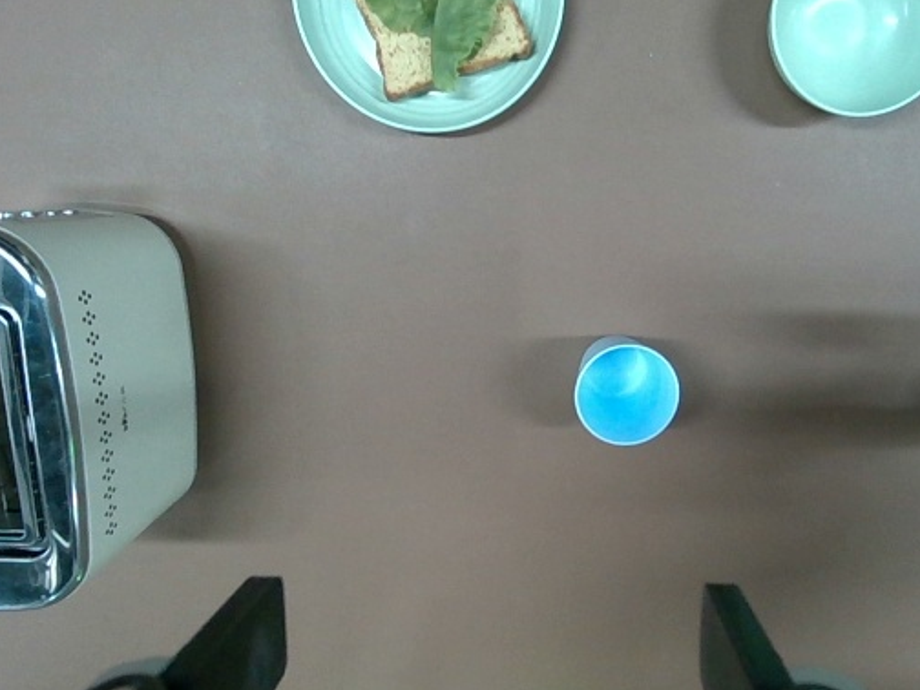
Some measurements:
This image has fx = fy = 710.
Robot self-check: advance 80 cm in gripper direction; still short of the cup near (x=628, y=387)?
No.

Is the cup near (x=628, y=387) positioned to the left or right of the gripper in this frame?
Right.

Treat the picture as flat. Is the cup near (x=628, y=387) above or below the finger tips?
Above.

